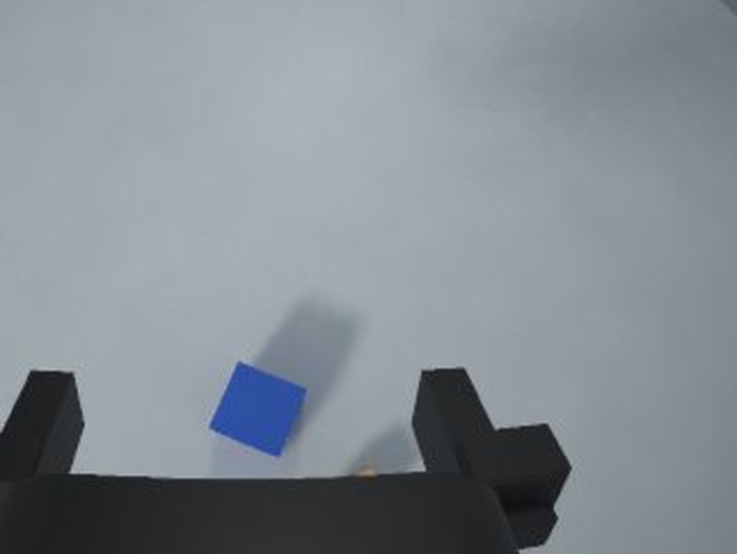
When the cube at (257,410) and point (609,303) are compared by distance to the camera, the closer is the cube at (257,410).
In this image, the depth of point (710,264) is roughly 400mm.
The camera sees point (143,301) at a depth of 342mm.
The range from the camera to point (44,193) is 356mm.
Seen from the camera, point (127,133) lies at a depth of 377mm.
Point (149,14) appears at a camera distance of 414mm.
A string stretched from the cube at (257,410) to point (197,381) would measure 57mm.
